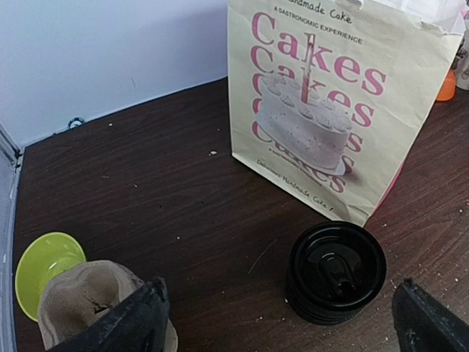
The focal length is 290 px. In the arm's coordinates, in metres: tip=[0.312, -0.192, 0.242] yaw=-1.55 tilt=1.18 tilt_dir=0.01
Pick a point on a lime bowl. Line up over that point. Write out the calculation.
Lime bowl: at (55, 251)
Where the gripper would land: (276, 348)
Gap right in the picture: about -0.275 m
Gap up in the picture: about 0.070 m
Picture right, in the arm's axes = (cos(yaw), sin(yaw)) = (cos(-1.55), sin(-1.55)) = (0.021, -1.000)
Picture up, in the arm's axes = (-sin(yaw), cos(yaw)) = (1.000, 0.021)
Move = gap right * picture right + gap up * picture up = -0.275 * (0.021, -1.000) + 0.070 * (1.000, 0.021) = (0.064, 0.276) m
Goal = tip + move = (0.312, -0.192) + (0.064, 0.276) = (0.376, 0.084) m
Length of the move = sqrt(0.064^2 + 0.276^2) = 0.283 m
Already lined up (within 0.02 m)? 0.283 >= 0.02, so no
